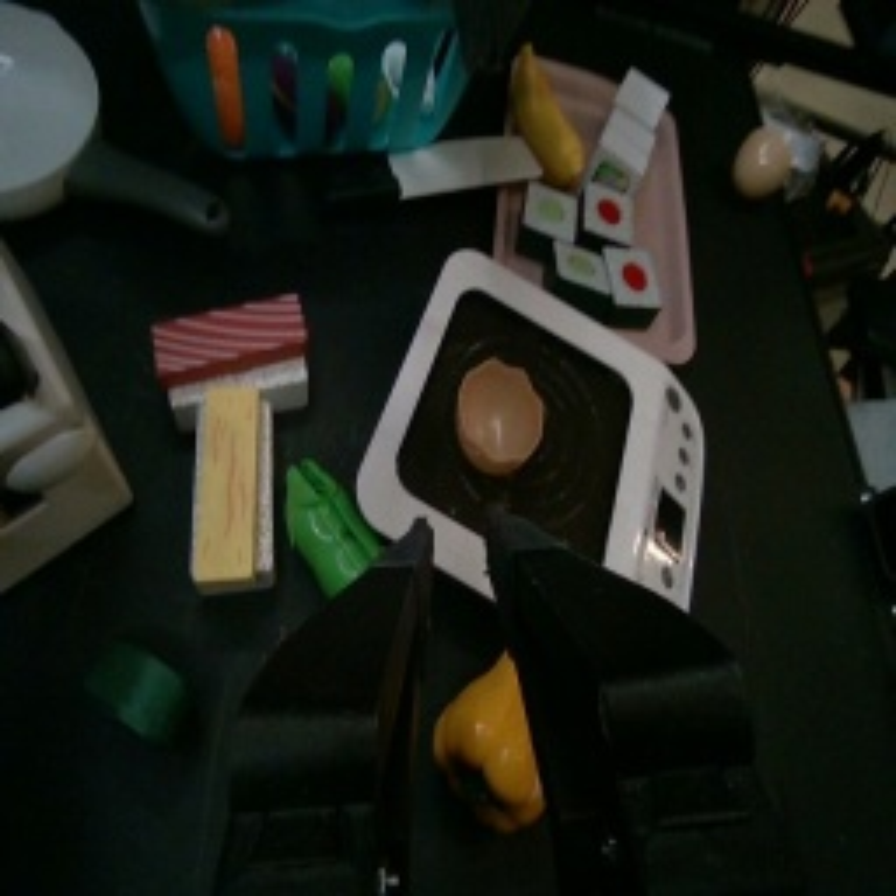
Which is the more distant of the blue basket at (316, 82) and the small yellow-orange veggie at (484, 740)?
blue basket
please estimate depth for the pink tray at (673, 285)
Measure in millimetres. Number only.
400
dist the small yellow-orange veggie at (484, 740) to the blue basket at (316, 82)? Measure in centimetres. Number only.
28.4
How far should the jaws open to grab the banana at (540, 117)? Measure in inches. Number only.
1.2
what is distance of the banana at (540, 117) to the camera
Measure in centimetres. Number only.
40.4
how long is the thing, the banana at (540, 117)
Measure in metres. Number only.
0.092
